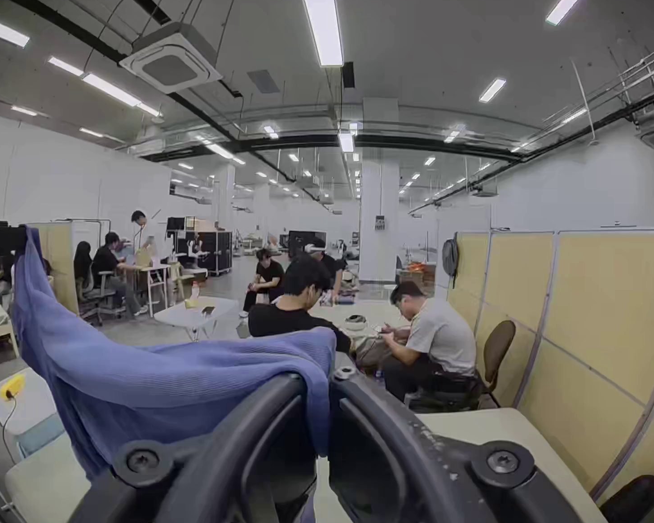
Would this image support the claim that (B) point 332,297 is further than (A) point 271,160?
No

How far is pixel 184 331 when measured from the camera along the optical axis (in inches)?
116.59

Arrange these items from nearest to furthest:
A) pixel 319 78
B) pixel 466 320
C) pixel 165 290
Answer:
pixel 466 320 < pixel 165 290 < pixel 319 78

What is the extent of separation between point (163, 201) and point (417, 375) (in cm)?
691.1

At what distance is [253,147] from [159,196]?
9.308 ft

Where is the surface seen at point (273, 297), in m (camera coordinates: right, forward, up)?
(-0.763, 3.579, -0.525)

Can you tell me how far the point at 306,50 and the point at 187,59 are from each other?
3303 mm

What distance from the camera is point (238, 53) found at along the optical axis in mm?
4154

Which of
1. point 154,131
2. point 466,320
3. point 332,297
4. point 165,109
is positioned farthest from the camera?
point 154,131

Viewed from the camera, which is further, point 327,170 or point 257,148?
point 327,170

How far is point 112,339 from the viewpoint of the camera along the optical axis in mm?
2284

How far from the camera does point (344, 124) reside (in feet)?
19.817

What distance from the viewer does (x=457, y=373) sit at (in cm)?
128.0

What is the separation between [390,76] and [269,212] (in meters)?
5.499

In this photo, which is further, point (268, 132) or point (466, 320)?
point (268, 132)

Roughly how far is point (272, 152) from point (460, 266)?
6.937m

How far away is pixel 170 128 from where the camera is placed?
6627 millimetres

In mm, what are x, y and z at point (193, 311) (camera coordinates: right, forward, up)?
(-977, 1686, -379)

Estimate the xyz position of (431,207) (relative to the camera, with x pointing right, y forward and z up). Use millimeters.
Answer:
(3272, 7437, 1674)

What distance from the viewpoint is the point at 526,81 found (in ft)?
12.521

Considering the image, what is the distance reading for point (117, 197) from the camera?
4.134 m

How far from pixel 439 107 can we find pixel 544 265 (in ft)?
22.607

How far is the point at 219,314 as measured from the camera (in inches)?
67.08
